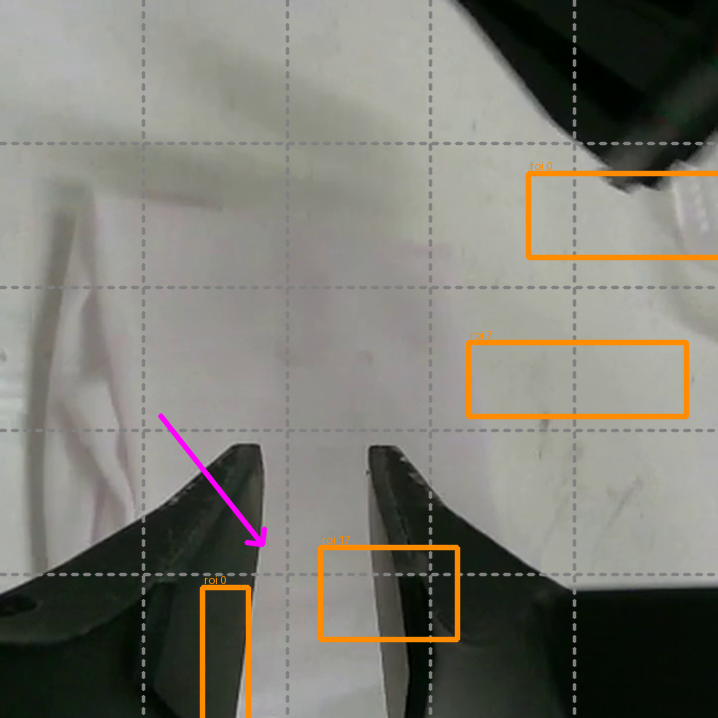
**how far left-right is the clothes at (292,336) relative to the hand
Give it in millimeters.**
Left 11 mm

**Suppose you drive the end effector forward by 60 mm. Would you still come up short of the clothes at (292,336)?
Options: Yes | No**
Yes

